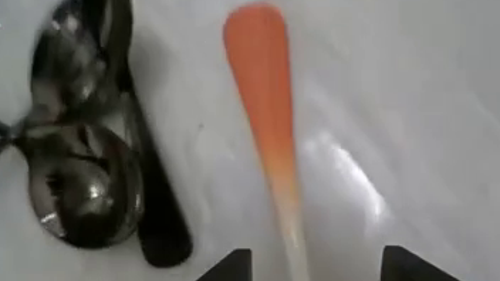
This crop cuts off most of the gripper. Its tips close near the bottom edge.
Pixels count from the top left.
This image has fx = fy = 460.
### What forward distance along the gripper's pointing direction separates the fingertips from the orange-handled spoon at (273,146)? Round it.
2 in in the pointing direction.

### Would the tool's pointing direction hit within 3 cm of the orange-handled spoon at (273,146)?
yes

